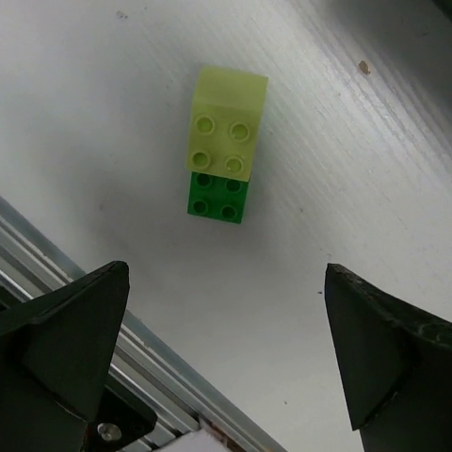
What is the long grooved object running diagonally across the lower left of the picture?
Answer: It is a silver-grey metal rail.
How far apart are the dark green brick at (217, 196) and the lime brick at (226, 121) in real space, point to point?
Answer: 2 inches
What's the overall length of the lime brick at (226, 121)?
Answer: 2 inches
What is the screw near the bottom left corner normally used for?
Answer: Fastening parts together
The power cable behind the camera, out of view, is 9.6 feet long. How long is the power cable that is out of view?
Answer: 9.6 feet
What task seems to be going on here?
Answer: A gripper seems to be getting ready to pick up or work with toy building bricks.
